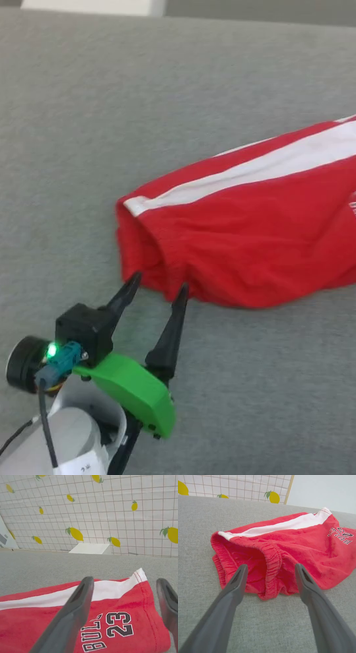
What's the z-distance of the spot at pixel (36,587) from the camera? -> 33.9cm
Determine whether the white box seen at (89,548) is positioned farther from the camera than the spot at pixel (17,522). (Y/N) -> N
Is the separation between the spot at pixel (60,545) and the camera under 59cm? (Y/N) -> N
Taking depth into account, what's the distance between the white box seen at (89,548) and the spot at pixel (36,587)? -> 64.1cm
